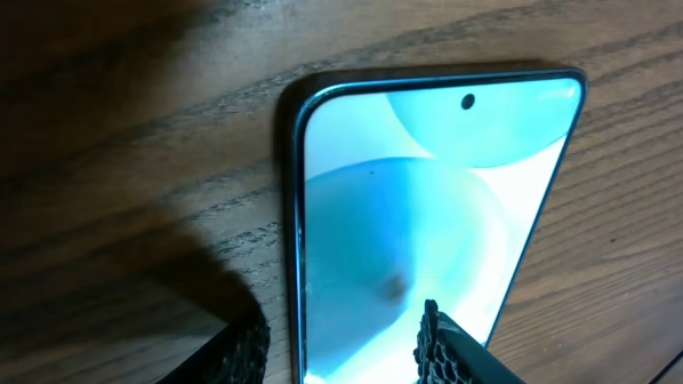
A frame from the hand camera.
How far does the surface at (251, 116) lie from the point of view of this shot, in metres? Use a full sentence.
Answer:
The camera is separated from the surface at (251, 116) by 0.070 metres.
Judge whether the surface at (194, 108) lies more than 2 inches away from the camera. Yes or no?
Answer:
yes
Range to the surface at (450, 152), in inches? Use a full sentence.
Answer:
The surface at (450, 152) lies at roughly 3.3 inches from the camera.
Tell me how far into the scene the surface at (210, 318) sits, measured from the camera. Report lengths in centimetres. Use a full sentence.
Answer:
Looking through the camera, the surface at (210, 318) is about 9.0 centimetres away.
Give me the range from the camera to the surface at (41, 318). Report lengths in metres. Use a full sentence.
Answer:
Along the camera's viewing axis, the surface at (41, 318) is 0.073 metres out.
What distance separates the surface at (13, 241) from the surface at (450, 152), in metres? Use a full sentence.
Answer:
The surface at (13, 241) and the surface at (450, 152) are 0.085 metres apart.
